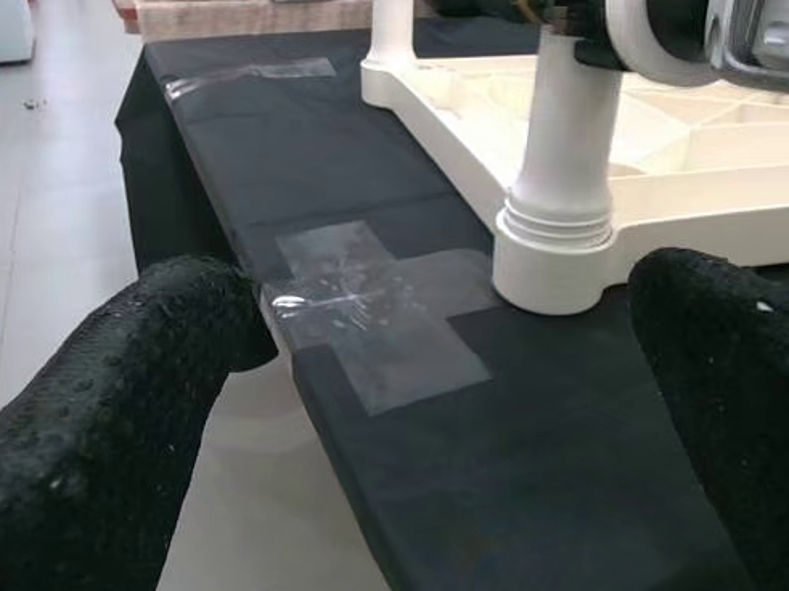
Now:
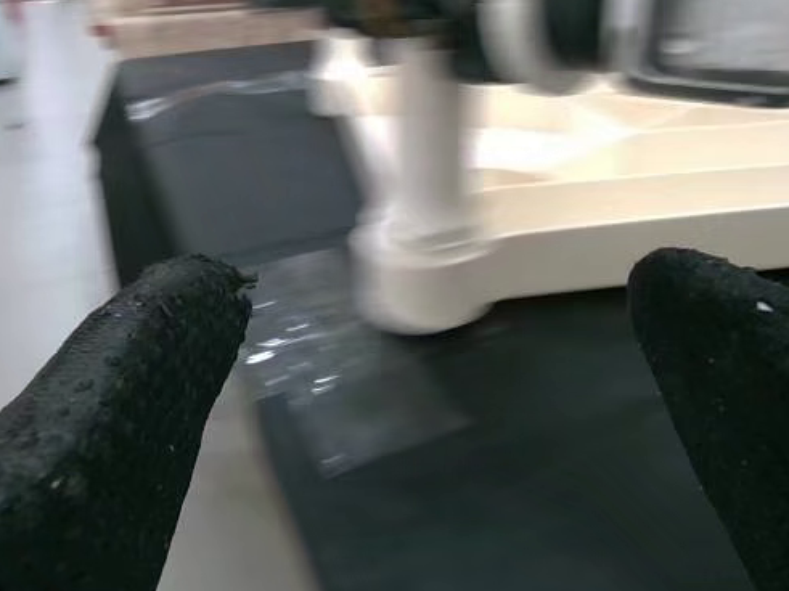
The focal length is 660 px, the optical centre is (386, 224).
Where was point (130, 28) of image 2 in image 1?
[154, 12]
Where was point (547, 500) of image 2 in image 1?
[564, 439]
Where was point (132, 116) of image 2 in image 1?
[168, 94]
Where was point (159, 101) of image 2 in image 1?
[193, 82]
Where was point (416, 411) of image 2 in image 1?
[446, 364]
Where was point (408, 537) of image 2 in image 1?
[442, 465]
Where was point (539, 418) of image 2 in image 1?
[557, 373]
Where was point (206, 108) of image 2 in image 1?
[237, 90]
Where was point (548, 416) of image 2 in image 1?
[566, 372]
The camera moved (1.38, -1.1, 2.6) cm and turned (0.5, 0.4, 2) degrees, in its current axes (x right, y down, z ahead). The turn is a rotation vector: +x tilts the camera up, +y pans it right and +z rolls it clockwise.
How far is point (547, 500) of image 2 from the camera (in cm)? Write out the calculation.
In image 1: (564, 439)
Lens distortion: small
With the camera's turn undone = (564, 439) rotated by (-0.5, -0.4, -2) degrees = (567, 439)
Disparity in y = 439 - 500 = -61 px
Pixels from centre = 439 - 224 = 215 px
Depth = (focal length × move down - pixels from centre × move ahead) / disparity = (660 × (-1.1) - 215 × 2.6) / (-61) = (-726 - 559) / (-61) = -1285 / (-61) = 21.1 cm
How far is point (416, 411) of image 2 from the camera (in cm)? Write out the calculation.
In image 1: (446, 364)
Lens distortion: small
With the camera's turn undone = (446, 364) rotated by (-0.5, -0.4, -2) degrees = (446, 368)
Disparity in y = 368 - 411 = -43 px
Pixels from centre = 368 - 224 = 144 px
Depth = (focal length × move down - pixels from centre × move ahead) / disparity = (660 × (-1.1) - 144 × 2.6) / (-43) = (-726 - 374.4) / (-43) = -1100.4 / (-43) = 25.6 cm
